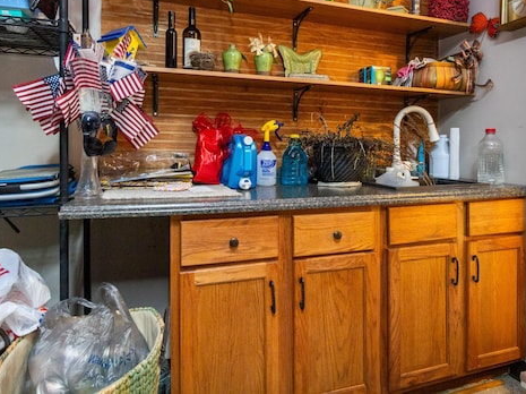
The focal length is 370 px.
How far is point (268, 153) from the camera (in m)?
1.836
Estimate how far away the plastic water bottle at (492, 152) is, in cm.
196.8
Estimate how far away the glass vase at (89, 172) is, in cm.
139.4
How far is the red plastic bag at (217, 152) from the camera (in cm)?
179.9
